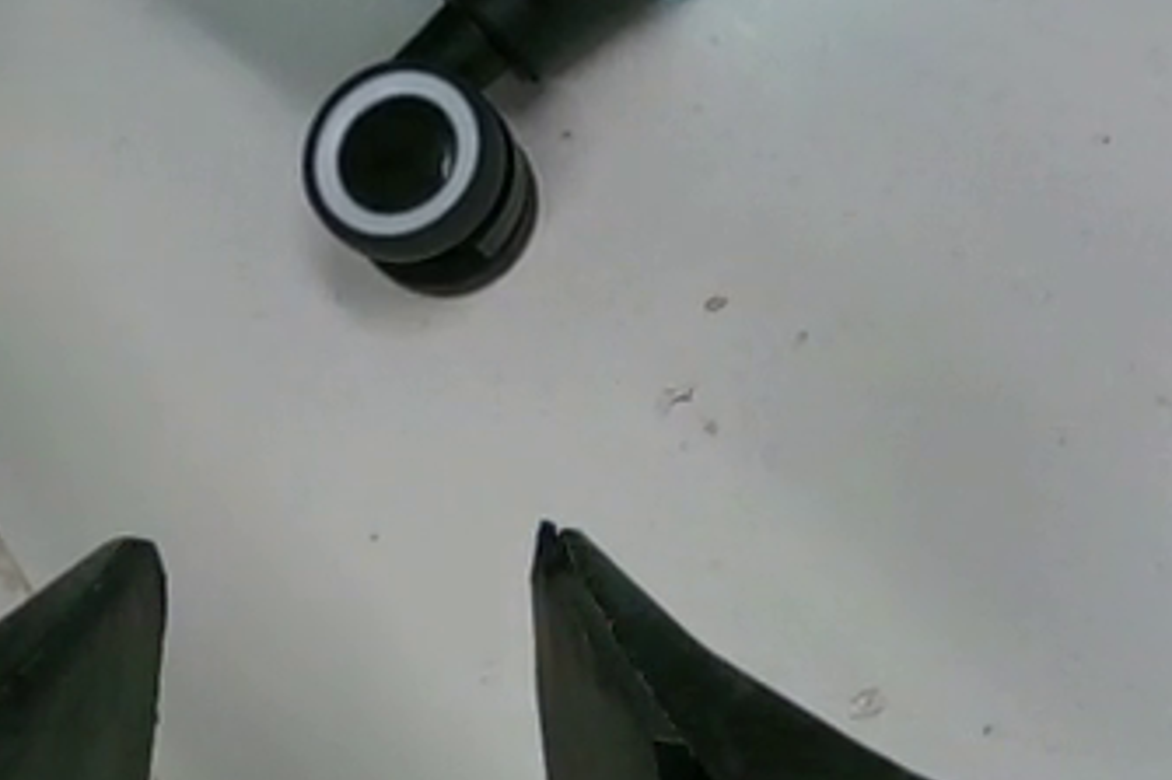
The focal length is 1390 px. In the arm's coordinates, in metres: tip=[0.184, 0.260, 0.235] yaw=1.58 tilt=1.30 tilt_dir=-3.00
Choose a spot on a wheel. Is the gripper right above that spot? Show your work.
Wheel: at (418, 166)
Spot straight below the gripper: (761, 772)
Gap right in the picture ≈ -0.062 m
Gap up in the picture ≈ 0.152 m
Picture right, in the arm's axes = (cos(yaw), sin(yaw)) = (cos(1.58), sin(1.58)) = (-0.009, 1.000)
Picture up, in the arm's axes = (-sin(yaw), cos(yaw)) = (-1.000, -0.009)
Move = gap right * picture right + gap up * picture up = -0.062 * (-0.009, 1.000) + 0.152 * (-1.000, -0.009) = (-0.151, -0.063) m
New position = tip + move = (0.184, 0.260) + (-0.151, -0.063) = (0.033, 0.197) m
Distance to move = sqrt((-0.151)^2 + (-0.063)^2) = 0.164 m
Lined up (within 0.02 m)? 0.164 >= 0.02, so no
